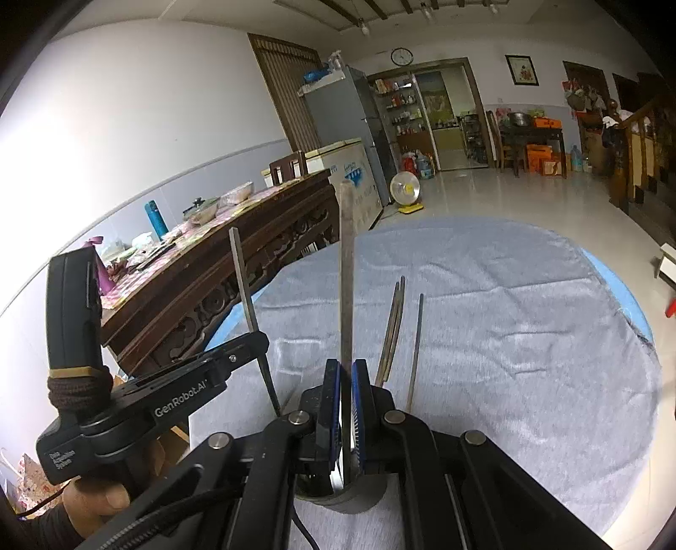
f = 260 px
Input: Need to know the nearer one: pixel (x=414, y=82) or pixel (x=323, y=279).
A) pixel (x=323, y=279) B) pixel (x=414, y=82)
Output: A)
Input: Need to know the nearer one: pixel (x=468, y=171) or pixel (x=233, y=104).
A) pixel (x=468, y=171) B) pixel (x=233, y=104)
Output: B)
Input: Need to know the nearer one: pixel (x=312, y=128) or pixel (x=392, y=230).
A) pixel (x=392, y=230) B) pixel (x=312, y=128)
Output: A)
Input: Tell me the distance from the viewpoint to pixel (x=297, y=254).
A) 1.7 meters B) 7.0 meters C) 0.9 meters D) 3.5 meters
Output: C)
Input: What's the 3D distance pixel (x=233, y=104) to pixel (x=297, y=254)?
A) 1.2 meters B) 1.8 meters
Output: B)
